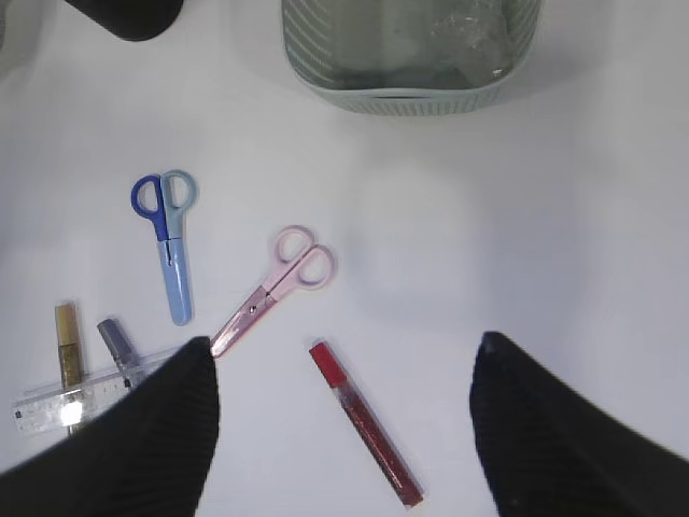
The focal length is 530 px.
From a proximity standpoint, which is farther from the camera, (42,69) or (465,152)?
(42,69)

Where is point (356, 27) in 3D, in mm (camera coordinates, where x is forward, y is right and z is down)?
(405, 8, -160)

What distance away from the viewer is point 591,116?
0.37m

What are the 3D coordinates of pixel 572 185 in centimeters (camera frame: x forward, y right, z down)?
(37.1, 15.7, -3.6)

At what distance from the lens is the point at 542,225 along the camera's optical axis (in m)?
0.37

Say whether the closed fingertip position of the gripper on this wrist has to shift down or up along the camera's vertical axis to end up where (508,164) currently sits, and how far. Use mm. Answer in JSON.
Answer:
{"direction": "up", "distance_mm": 78}

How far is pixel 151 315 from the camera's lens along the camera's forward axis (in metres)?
0.43

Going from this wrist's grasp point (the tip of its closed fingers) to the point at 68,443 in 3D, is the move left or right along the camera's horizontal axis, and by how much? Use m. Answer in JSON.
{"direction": "left", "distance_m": 0.039}

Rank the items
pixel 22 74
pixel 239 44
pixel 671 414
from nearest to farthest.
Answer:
pixel 671 414, pixel 239 44, pixel 22 74

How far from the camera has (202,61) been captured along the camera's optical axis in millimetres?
432

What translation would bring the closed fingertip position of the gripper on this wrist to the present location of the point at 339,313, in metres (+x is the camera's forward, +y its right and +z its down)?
(0.278, -0.004, 0.032)

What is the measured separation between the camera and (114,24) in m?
0.41

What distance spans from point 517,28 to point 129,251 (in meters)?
0.33

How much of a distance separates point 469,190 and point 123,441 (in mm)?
337

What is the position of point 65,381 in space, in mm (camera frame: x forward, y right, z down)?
(429, -227, 116)

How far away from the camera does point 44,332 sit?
44.7 centimetres

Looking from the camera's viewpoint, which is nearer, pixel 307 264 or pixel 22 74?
pixel 307 264

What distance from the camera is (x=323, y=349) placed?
15.39 inches

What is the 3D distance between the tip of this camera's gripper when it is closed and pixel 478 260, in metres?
0.28

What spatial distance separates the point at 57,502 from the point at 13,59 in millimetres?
516

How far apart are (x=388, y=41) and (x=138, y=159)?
0.22 metres

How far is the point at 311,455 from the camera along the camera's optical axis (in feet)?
1.30

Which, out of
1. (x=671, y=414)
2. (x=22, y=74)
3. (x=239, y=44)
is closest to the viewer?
(x=671, y=414)

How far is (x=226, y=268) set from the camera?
419 mm

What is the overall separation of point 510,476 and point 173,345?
1.211ft

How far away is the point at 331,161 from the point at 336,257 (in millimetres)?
75
